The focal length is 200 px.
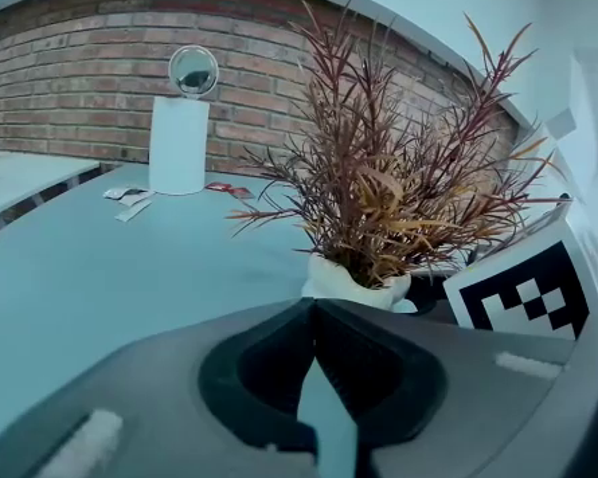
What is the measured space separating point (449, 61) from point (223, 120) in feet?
3.093

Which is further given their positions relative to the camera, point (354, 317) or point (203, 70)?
point (203, 70)

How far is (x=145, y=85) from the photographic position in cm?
44.8

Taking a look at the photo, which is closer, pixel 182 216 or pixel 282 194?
pixel 182 216

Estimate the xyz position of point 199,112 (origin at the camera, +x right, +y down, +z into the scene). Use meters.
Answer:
(-0.223, -0.269, 0.365)

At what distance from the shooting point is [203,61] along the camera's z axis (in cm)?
35.3

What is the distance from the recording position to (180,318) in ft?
0.631

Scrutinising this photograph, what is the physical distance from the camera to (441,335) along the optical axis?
0.065 m

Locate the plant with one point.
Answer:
(395, 185)

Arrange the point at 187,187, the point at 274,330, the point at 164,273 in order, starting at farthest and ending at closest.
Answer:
the point at 187,187 → the point at 164,273 → the point at 274,330

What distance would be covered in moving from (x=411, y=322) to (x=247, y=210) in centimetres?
40.6

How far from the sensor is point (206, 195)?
1.522 ft

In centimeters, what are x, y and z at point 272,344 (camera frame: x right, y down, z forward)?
(-1.1, 4.2, 7.9)

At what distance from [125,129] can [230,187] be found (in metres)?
0.448

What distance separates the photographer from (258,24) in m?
0.418

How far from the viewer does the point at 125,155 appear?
0.544m

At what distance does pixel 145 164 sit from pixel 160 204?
0.349m

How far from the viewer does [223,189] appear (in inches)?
20.03
